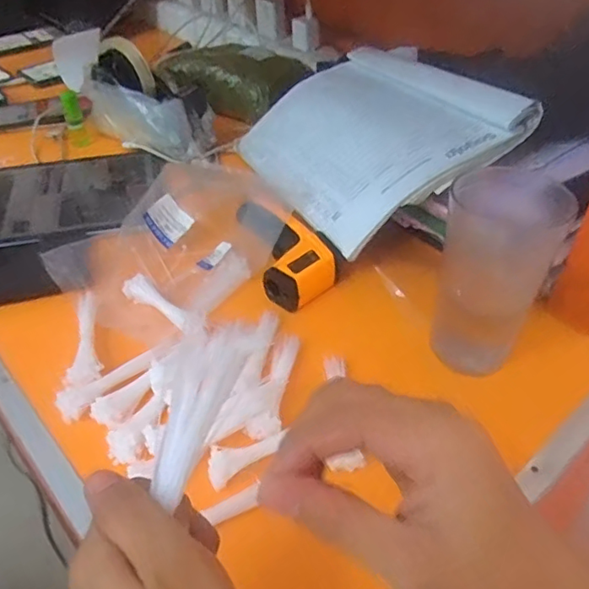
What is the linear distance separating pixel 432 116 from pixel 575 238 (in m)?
0.197

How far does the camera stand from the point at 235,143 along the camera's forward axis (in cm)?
72.6

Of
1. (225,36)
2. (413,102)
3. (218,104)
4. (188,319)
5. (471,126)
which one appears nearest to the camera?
(188,319)

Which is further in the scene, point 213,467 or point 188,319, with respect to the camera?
point 188,319

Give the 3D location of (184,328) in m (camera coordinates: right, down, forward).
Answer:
(-0.093, 0.029, 0.480)

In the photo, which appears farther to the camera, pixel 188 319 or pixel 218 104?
pixel 218 104

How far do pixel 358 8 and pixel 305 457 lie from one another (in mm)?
769

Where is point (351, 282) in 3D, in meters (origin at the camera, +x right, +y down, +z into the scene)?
(0.052, -0.011, 0.517)

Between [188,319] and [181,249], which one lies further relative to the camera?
[181,249]

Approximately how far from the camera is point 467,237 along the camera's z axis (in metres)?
0.495

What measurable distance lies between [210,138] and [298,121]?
12.0cm

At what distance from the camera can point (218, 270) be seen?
0.548 m

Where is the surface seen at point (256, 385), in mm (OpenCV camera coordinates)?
(-29, 69, 430)

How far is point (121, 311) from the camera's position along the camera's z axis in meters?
0.500

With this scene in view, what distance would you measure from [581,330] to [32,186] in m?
0.586

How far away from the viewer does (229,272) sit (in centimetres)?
54.5

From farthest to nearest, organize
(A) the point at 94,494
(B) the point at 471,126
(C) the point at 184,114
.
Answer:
(C) the point at 184,114 → (B) the point at 471,126 → (A) the point at 94,494

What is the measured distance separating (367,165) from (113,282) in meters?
0.269

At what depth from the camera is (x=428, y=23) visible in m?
0.724

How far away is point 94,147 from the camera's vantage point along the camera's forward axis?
0.716 metres

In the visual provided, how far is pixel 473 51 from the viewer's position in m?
0.691

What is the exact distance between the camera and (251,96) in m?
0.728
